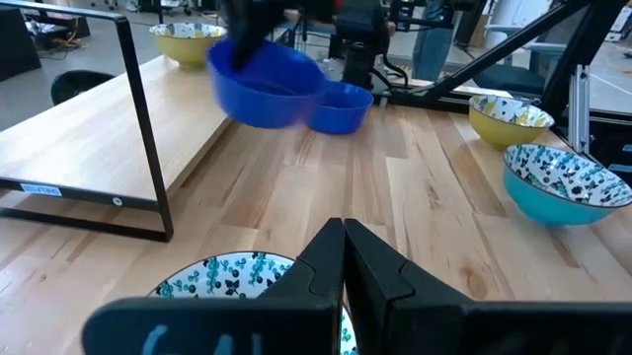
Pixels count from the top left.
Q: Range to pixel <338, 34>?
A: 56.1 centimetres
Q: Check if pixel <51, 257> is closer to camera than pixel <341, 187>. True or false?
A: True
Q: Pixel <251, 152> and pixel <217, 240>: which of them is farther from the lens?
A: Pixel <251, 152>
